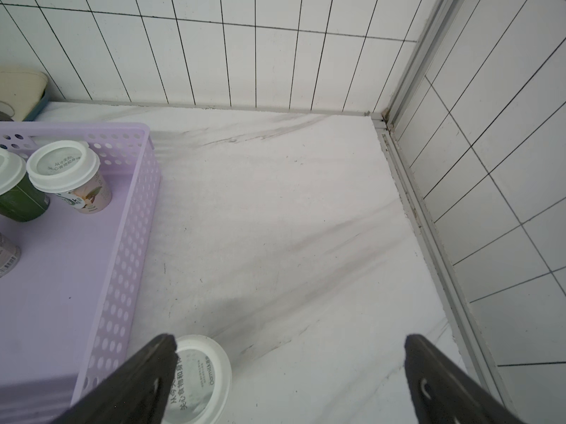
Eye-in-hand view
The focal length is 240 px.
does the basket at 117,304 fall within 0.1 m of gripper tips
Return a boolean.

False

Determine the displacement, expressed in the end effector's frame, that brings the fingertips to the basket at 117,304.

Left: 0.181 m, down: 0.103 m and forward: 0.116 m

